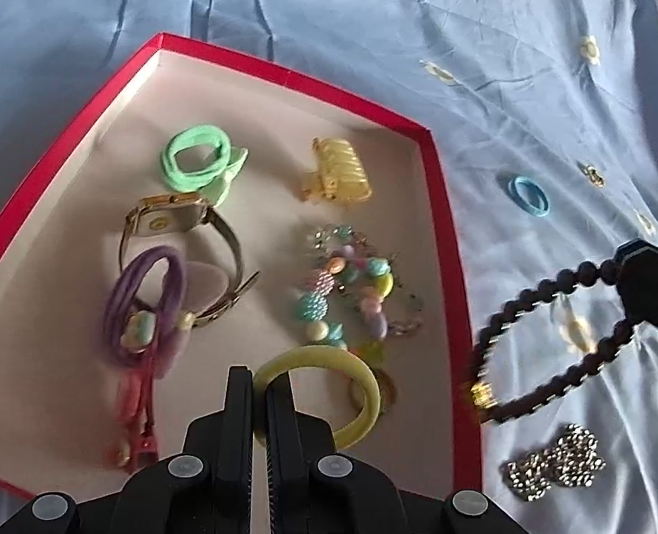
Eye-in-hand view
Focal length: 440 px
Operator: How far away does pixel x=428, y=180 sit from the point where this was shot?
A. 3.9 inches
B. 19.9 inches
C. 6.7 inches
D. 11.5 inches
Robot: D. 11.5 inches
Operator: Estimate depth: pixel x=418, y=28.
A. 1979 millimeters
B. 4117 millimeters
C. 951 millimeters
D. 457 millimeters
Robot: D. 457 millimeters
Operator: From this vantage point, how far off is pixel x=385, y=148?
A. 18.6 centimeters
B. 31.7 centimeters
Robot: B. 31.7 centimeters
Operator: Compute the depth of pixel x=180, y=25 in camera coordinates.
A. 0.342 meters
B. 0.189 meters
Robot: A. 0.342 meters
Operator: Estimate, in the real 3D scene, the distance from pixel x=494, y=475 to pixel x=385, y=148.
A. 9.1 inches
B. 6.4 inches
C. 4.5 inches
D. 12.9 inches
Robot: A. 9.1 inches
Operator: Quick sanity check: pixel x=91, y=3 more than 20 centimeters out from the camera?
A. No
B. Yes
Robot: B. Yes
